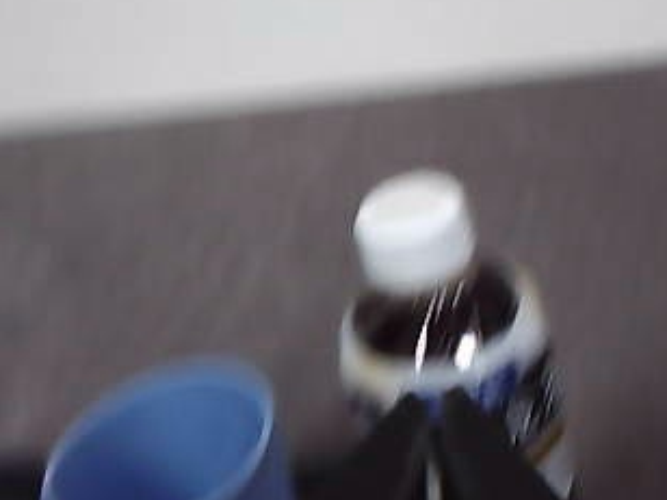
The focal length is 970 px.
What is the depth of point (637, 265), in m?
0.553
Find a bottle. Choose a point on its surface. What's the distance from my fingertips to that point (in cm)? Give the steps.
Where the fingertips would meet: pixel (436, 424), depth ≈ 12.3 cm
Bottle: pixel (447, 317), depth ≈ 26.7 cm
Forward = object depth − fingertip depth = 26.7 − 12.3 = 14.4 cm
Right of the fingertips ≈ 0.4 cm
Down from the fingertips ≈ 0.5 cm
Total distance = √(forward² + right² + down²) = √(14.4² + 0.4² + 0.5²) = 14.4 cm
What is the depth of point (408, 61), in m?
0.802
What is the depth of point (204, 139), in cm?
79.4
